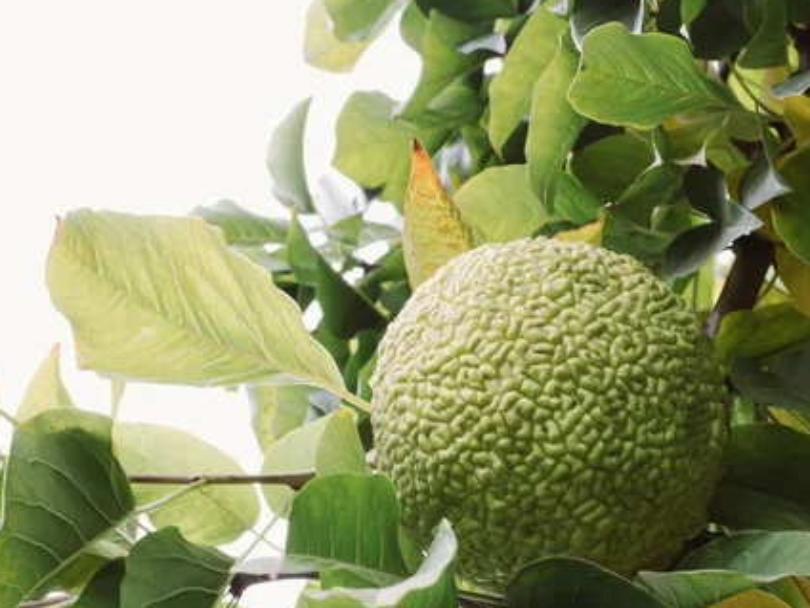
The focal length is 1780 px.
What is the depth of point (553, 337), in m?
0.57
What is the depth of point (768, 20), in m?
0.62
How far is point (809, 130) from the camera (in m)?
0.63
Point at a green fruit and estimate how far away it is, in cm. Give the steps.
Position in the image: (549, 412)
Endpoints: (381, 347), (721, 473)
Span in pixels = sqrt((721 - 381)^2 + (473 - 347)^2) = 363 px
Physical span ≈ 11.6 cm
Depth = focal length * physical span / span in pixels = 1780 * 11.6 / 363 = 56.9 cm
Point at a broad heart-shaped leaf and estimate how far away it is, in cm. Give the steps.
Position in the image: (176, 306)
Endpoints: (50, 253), (363, 406)
Span in pixels = sqrt((363 - 50)^2 + (406 - 253)^2) = 348 px
Physical span ≈ 11.2 cm
Depth = focal length * physical span / span in pixels = 1780 * 11.2 / 348 = 57.3 cm
